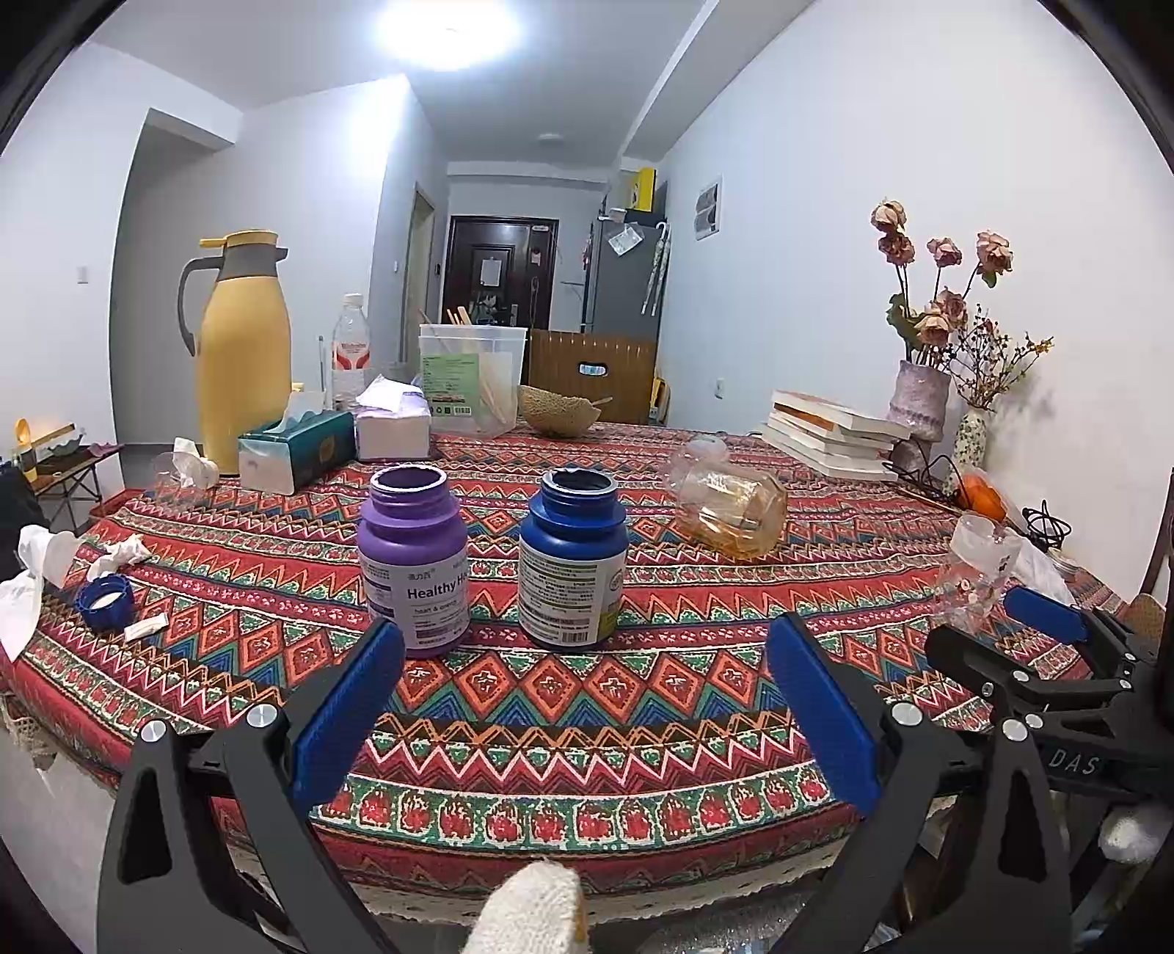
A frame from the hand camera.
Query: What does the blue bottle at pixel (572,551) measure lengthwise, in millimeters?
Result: Somewhere around 108 millimeters.
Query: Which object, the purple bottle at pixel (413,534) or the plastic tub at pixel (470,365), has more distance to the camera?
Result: Probably the plastic tub.
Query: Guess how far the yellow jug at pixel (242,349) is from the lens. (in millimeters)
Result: About 404 millimeters from the camera.
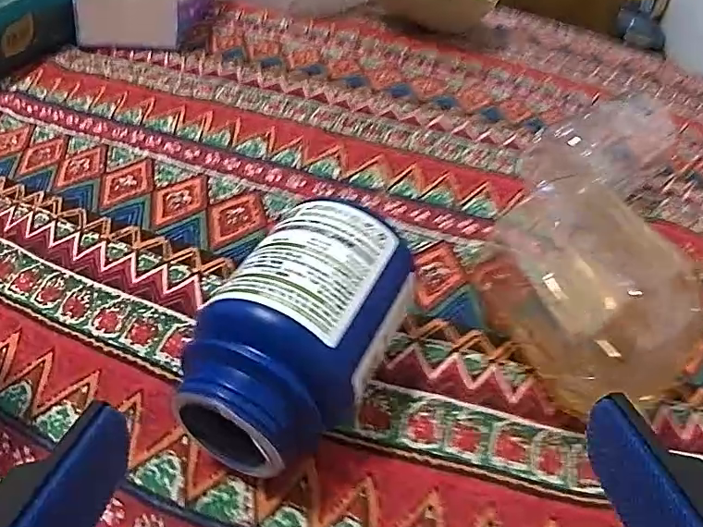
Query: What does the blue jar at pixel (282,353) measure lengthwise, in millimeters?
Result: Somewhere around 103 millimeters.
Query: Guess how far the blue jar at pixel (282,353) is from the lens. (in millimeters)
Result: About 169 millimeters from the camera.
